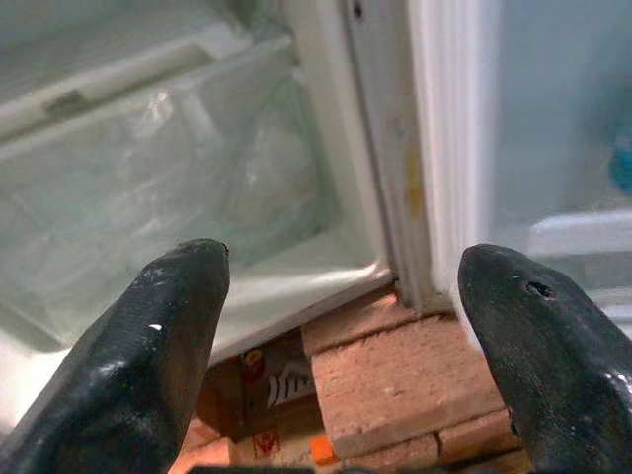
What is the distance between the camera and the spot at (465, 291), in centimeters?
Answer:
10.1 centimeters.
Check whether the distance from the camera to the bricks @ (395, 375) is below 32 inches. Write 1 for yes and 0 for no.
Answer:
1
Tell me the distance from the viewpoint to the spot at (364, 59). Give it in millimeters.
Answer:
245 millimeters.
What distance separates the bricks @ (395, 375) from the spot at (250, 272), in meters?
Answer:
0.194 meters.
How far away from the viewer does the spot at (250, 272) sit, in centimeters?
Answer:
45.9 centimeters.
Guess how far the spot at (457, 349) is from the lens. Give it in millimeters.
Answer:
399 millimeters.
